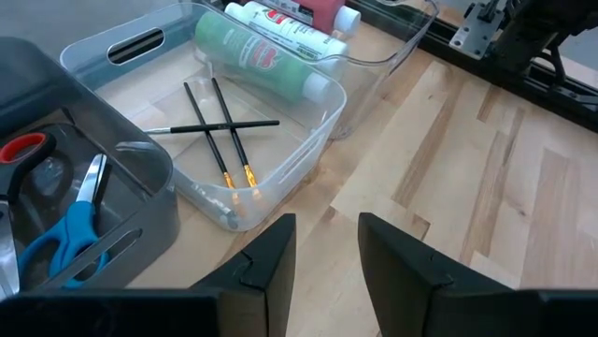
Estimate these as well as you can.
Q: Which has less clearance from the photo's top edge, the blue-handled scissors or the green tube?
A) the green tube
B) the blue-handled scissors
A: A
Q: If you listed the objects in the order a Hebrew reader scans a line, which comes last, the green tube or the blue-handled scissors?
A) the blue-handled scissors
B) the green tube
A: A
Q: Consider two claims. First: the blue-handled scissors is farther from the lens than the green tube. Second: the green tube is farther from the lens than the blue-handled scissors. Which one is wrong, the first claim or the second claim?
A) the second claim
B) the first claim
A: B
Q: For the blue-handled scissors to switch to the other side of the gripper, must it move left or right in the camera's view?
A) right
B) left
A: A
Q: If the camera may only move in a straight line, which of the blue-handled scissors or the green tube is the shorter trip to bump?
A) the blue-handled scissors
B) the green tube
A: A
